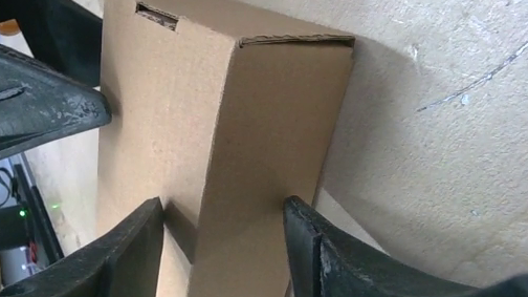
Is the gripper's aim off the cardboard box seen at (224, 89) by no more than 0.8 in? Answer: No
How far is the cardboard box seen at (224, 89) from where the picture was taken? I need it in inches. Answer: I'd estimate 4.4 in.
